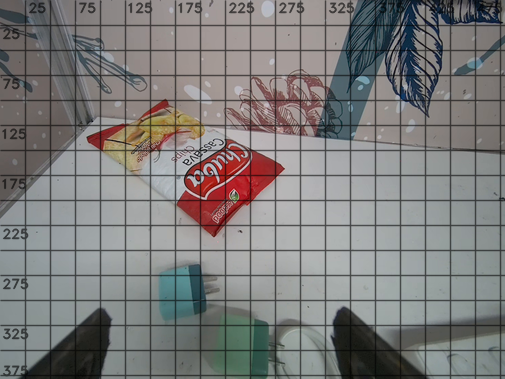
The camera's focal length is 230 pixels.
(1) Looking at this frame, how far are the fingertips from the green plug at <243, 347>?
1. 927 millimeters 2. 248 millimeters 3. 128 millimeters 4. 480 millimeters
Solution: 3
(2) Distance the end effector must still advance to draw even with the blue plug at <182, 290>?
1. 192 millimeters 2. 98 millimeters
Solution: 2
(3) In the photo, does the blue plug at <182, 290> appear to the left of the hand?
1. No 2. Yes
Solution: 2
